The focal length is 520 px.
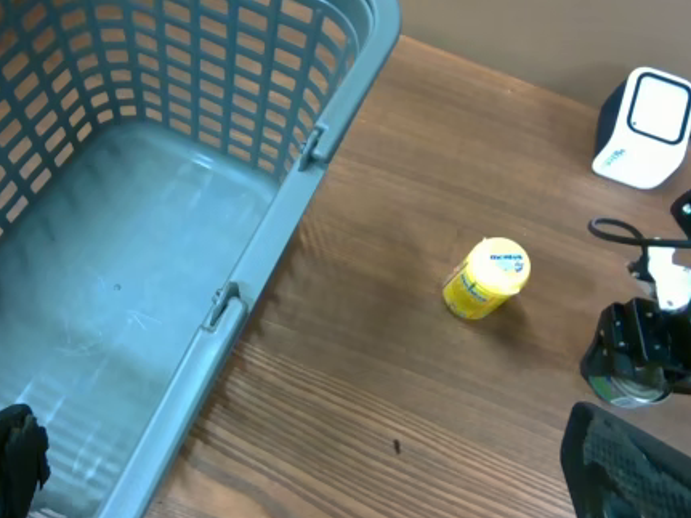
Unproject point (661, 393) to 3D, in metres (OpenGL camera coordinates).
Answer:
(0.291, -0.124, -0.505)

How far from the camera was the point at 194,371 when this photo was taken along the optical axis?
0.212m

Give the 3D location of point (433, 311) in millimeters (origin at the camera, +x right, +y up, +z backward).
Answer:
(92, -56, -562)

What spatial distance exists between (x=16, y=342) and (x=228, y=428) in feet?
0.661

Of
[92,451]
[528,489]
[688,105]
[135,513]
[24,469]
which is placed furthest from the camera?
[688,105]

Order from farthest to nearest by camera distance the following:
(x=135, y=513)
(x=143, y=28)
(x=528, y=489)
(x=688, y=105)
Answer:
(x=688, y=105)
(x=528, y=489)
(x=143, y=28)
(x=135, y=513)

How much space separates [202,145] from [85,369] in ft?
0.834

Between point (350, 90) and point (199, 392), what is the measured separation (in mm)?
186

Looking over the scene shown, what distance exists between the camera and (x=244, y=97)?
47.2 centimetres

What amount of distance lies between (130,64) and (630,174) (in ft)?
1.992

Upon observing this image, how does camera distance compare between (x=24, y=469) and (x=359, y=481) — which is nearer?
(x=24, y=469)

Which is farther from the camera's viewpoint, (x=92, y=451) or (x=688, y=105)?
(x=688, y=105)

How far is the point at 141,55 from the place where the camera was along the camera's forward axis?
47.2 centimetres

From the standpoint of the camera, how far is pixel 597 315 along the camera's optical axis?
60.1 cm

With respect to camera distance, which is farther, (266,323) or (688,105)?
(688,105)

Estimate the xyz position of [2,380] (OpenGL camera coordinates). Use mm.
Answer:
(-291, -104, -418)

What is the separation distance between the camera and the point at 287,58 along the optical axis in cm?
42.0

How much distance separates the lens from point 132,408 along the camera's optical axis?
1.422 feet

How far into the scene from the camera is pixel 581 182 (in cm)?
68.5

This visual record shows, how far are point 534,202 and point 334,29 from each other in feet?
1.243

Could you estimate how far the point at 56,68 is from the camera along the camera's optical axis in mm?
436

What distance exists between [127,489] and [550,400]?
1.514 feet

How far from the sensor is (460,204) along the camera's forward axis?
63.3 centimetres
